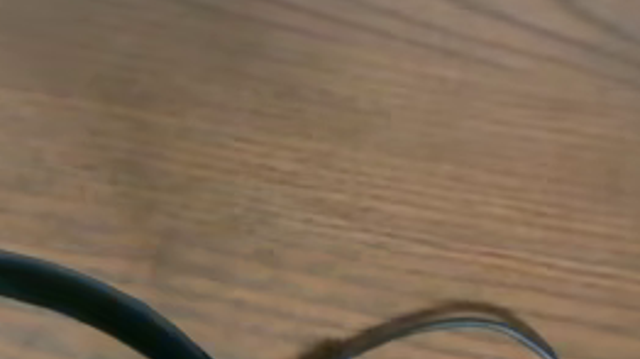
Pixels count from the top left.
At what distance from the camera does pixel 448,277 appear? -> 392 millimetres
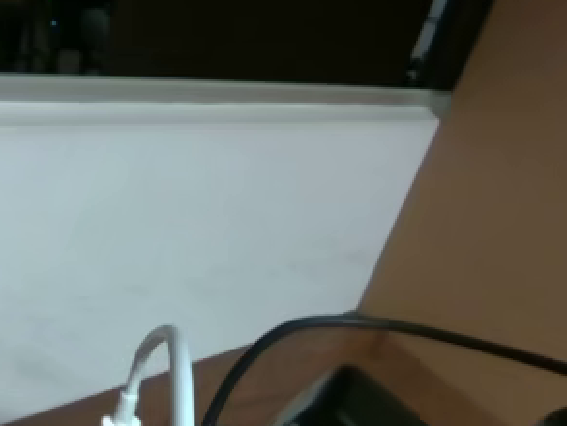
At what distance from the camera does pixel 490,198 appear? -> 948 millimetres
